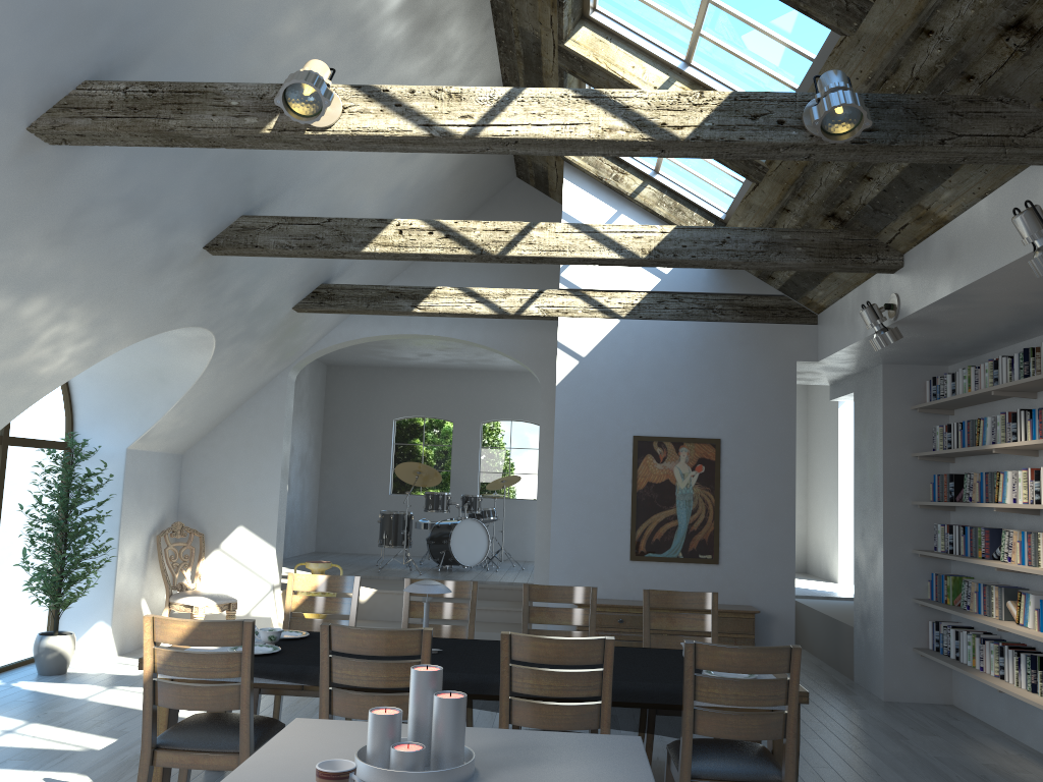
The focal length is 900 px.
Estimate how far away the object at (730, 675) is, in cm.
429.3
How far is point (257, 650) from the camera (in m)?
4.42
